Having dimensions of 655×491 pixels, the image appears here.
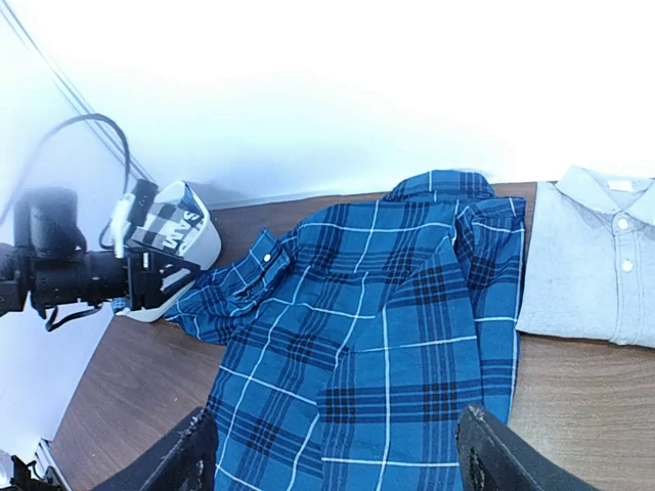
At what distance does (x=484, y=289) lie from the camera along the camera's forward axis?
1.174 ft

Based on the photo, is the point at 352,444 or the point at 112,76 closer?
the point at 352,444

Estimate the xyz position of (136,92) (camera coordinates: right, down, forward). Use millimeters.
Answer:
(-405, -313, 594)

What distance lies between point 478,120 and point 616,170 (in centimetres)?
23.4

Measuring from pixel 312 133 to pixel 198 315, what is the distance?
0.350m

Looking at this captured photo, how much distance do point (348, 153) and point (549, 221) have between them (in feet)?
1.105

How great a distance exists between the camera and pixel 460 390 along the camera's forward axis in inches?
11.79

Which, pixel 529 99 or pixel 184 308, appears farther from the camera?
pixel 184 308

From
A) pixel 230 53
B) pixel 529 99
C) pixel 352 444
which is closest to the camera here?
pixel 352 444

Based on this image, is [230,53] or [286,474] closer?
[286,474]

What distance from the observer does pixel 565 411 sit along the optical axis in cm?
24.8

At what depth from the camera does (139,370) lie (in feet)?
1.779

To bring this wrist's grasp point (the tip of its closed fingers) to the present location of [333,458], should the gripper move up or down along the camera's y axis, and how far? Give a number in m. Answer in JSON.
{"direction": "down", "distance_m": 0.163}

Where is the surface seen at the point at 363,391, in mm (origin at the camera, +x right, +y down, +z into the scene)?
(33, 153, 339)

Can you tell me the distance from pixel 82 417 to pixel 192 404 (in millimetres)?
348

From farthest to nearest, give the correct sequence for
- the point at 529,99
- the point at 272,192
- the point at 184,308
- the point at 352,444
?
1. the point at 272,192
2. the point at 184,308
3. the point at 529,99
4. the point at 352,444

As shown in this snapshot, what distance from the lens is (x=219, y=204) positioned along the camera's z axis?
2.692 ft

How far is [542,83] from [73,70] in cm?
92.0

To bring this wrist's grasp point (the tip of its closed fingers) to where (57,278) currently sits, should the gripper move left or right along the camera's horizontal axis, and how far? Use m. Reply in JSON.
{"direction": "left", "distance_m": 0.285}

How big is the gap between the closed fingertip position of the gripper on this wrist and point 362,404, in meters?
0.268

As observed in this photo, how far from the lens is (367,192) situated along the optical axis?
0.584 metres

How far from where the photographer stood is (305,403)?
371mm

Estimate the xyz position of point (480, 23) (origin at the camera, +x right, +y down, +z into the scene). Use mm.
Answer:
(174, -259, 325)

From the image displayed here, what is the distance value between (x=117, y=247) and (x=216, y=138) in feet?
1.201

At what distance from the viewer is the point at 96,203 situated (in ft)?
2.401

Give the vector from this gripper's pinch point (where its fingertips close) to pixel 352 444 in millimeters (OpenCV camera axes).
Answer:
(19, 148, 219)

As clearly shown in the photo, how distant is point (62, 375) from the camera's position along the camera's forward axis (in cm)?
58.7
